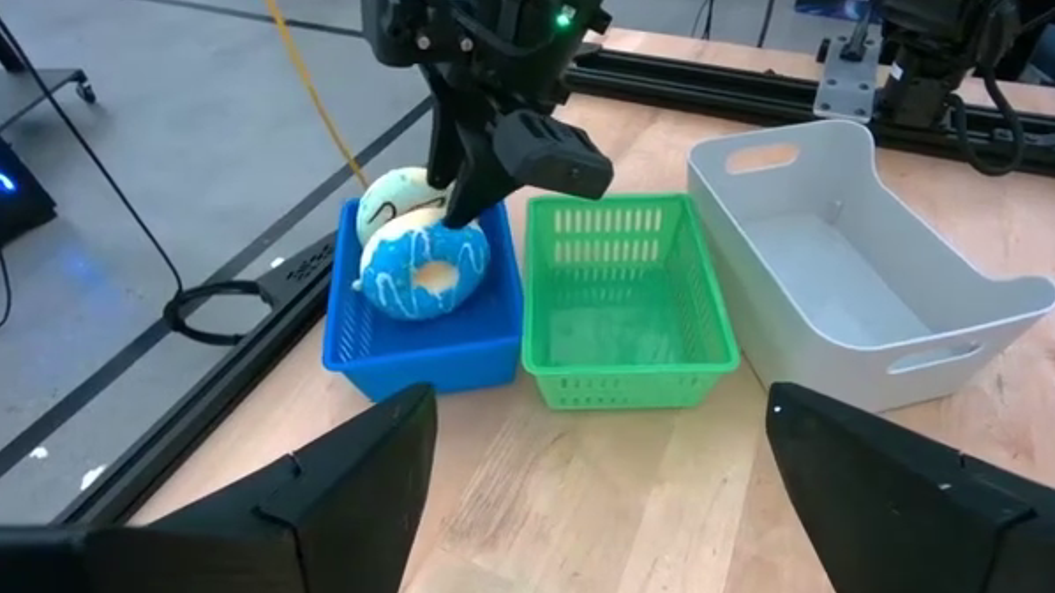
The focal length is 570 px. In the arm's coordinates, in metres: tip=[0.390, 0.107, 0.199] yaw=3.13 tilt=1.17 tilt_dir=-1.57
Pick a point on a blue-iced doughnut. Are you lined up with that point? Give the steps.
Blue-iced doughnut: pixel (424, 263)
Where the gripper would land if it went straight down: below the picture
Gap right in the picture: about -0.090 m
Gap up in the picture: about 0.208 m
Picture right, in the arm's axes = (cos(yaw), sin(yaw)) = (cos(3.13), sin(3.13)) = (-1.000, 0.012)
Picture up, in the arm's axes = (-sin(yaw), cos(yaw)) = (-0.012, -1.000)
Move = gap right * picture right + gap up * picture up = -0.090 * (-1.000, 0.012) + 0.208 * (-0.012, -1.000) = (0.088, -0.209) m
Target = tip + move = (0.390, 0.107) + (0.088, -0.209) = (0.478, -0.102) m
Distance to move = sqrt(0.088^2 + (-0.209)^2) = 0.227 m
Lined up (within 0.02 m)? 0.227 >= 0.02, so no
